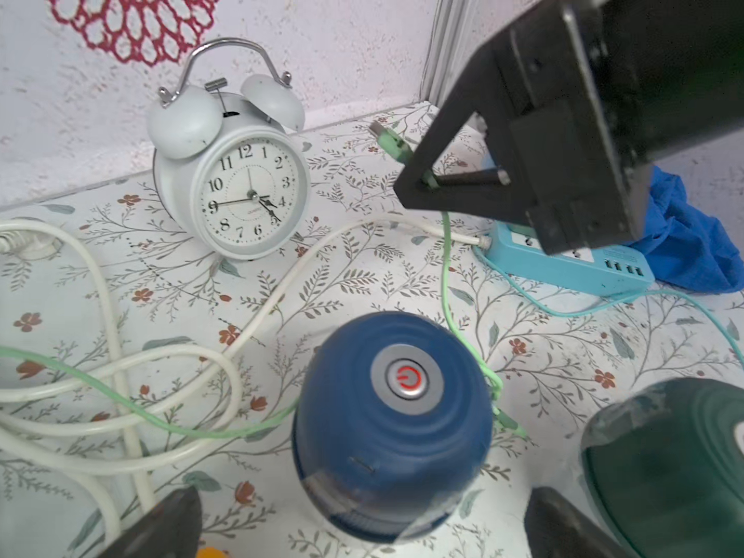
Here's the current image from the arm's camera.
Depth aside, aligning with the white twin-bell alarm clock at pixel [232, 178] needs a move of 3.8 in left and 2.1 in up.
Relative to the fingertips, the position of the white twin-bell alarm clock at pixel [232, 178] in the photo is higher.
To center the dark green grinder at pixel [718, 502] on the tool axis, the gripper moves 5.2 in right and 1.4 in down.
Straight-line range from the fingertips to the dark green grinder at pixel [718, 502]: 5.5 in.
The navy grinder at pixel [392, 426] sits 1.3 in from the gripper's fingertips.
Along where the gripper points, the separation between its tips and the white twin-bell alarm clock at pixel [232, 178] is 7.5 in.
